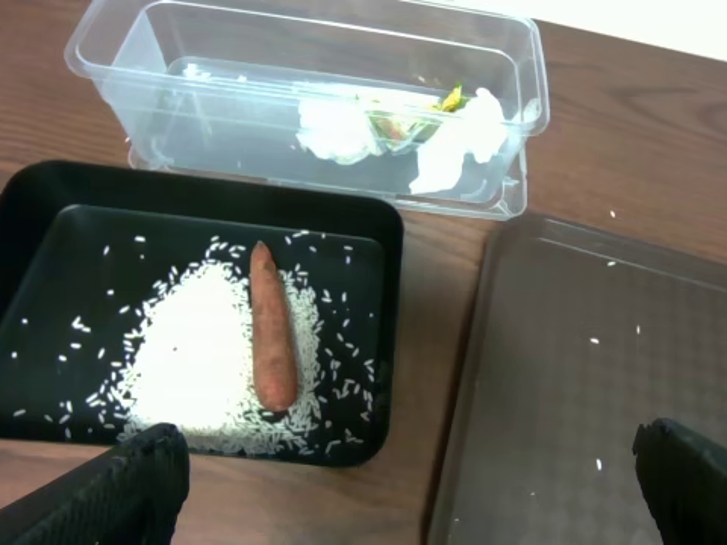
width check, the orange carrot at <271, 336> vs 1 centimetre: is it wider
Yes.
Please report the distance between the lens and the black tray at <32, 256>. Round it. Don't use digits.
Thirty-four centimetres.
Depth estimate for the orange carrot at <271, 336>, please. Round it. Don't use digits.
Thirty-one centimetres.
